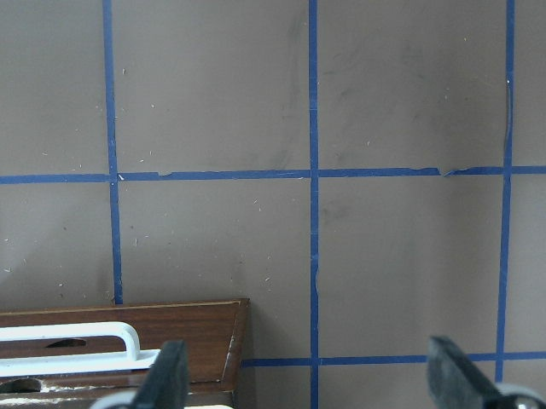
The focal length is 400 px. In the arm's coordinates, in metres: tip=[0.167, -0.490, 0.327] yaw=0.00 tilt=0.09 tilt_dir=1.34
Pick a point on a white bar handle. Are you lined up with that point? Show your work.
White bar handle: pixel (111, 328)
Where the gripper would land: (281, 247)
Gap right in the image ≈ -0.158 m
Gap up in the image ≈ -0.052 m
Image right, in the arm's axes = (cos(yaw), sin(yaw)) = (cos(0.00), sin(0.00)) = (1.000, 0.000)
Image up, in the arm's axes = (-sin(yaw), cos(yaw)) = (0.000, 1.000)
Move = gap right × image right + gap up × image up = -0.158 × (1.000, 0.000) + (-0.052) × (0.000, 1.000) = (-0.158, -0.052) m
New position = tip + move = (0.167, -0.490) + (-0.158, -0.052) = (0.009, -0.542) m
Length of the move = √((-0.158)² + (-0.052)²) = 0.166 m
Lined up (within 0.02 m)? 0.166 ≥ 0.02, so no
